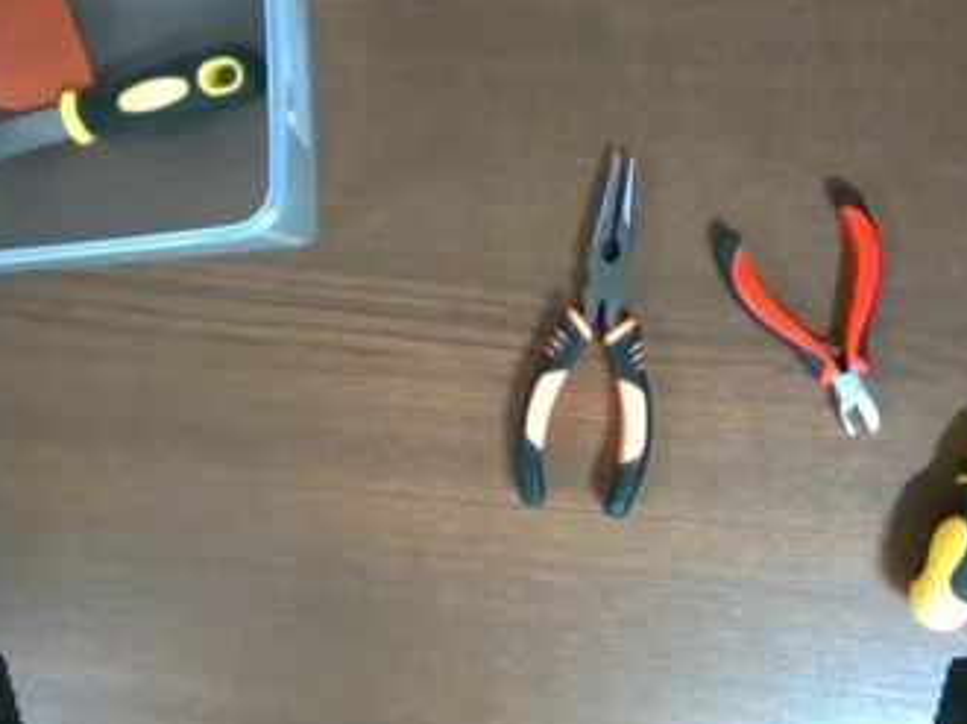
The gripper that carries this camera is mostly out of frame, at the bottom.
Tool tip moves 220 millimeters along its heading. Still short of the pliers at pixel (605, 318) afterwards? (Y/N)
Y
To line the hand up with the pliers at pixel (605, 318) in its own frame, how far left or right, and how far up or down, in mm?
58 millimeters to the right; 97 millimeters down
